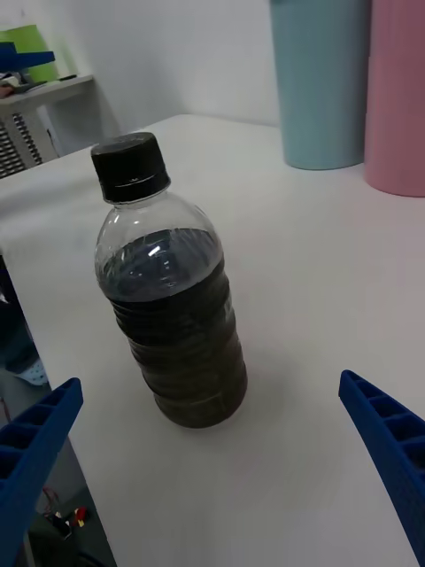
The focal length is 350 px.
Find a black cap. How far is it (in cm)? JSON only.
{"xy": [127, 168], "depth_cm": 15.2}
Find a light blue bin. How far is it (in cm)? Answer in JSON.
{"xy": [320, 59], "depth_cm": 44.6}
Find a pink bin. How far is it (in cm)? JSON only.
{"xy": [396, 99], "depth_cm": 38.3}
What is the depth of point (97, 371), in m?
0.300
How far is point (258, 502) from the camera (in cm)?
19.8
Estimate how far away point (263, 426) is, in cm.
23.3
